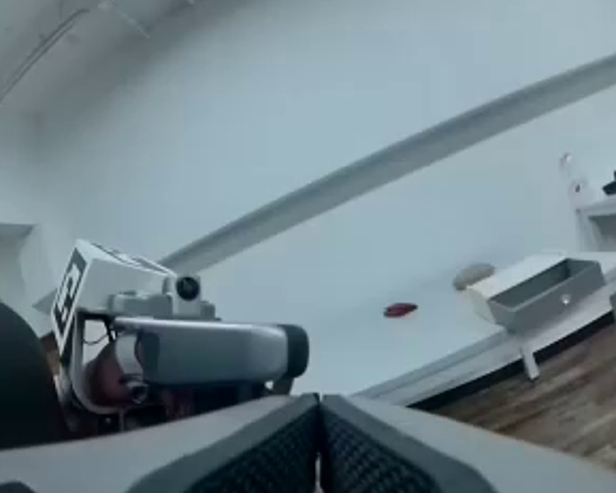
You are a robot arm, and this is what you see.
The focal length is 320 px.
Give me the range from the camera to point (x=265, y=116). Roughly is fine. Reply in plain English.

From the lens, point (x=265, y=116) is about 1.7 metres away.

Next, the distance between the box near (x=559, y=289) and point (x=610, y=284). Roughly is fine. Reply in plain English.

The actual distance between the box near (x=559, y=289) and point (x=610, y=284) is close to 0.2 metres.

